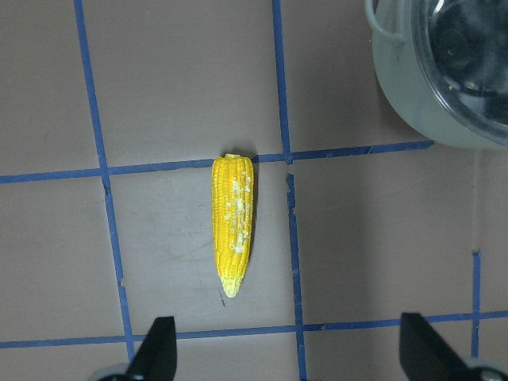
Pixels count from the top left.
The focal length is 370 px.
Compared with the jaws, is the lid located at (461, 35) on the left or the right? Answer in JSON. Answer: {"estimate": "right"}
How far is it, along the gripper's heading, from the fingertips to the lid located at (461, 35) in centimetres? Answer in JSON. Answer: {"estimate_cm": 25.9}
